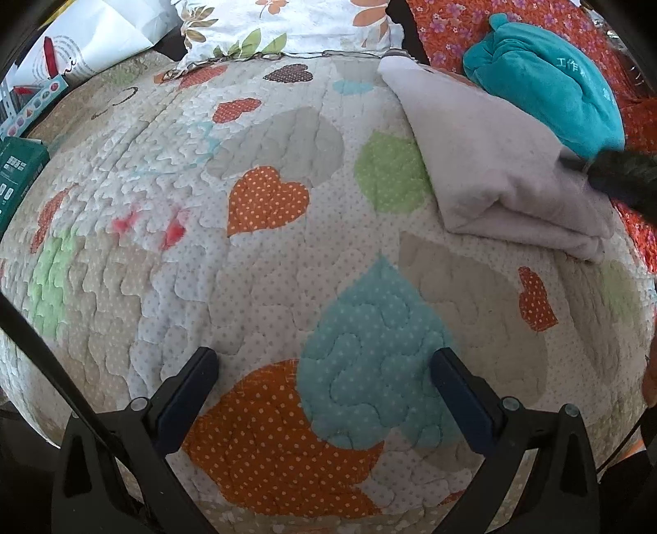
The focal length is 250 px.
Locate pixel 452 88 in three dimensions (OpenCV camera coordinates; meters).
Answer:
(0.125, -0.183, 0.172)

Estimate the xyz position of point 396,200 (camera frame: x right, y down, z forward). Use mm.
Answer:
(46, -48, 151)

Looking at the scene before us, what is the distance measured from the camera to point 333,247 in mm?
134

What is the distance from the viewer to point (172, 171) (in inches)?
6.69

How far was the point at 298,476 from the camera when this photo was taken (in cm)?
8.3

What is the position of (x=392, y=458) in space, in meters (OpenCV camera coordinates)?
(0.030, 0.080, 0.087)

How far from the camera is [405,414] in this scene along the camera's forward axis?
0.315ft

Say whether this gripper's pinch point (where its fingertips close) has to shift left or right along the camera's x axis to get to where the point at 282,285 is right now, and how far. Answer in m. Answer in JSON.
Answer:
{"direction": "left", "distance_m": 0.020}

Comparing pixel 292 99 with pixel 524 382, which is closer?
pixel 524 382

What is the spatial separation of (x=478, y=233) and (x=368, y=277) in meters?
0.08

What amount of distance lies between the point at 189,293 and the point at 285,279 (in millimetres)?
52

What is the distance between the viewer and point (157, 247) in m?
0.13

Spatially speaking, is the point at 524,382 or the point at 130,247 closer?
the point at 524,382

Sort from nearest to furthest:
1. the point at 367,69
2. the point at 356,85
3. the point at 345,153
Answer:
the point at 345,153
the point at 356,85
the point at 367,69

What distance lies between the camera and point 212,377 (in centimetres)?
9.5

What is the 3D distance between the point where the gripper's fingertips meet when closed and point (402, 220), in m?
0.08

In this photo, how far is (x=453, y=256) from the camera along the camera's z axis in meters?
0.13

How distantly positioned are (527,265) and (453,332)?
0.283ft

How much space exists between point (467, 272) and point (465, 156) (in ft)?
0.23

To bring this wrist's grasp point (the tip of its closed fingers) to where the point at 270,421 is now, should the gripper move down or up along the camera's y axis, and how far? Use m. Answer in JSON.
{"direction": "down", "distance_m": 0.027}

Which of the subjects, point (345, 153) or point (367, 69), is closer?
point (345, 153)

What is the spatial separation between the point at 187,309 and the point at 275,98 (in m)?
0.25

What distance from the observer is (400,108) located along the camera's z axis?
21.5 cm

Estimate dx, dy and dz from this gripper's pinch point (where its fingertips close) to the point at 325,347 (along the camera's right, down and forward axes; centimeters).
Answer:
(0.0, -0.3, -2.1)

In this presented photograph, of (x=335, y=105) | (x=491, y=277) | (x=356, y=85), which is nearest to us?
(x=491, y=277)

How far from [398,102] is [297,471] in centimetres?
32.4

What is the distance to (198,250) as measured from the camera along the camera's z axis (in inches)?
5.15
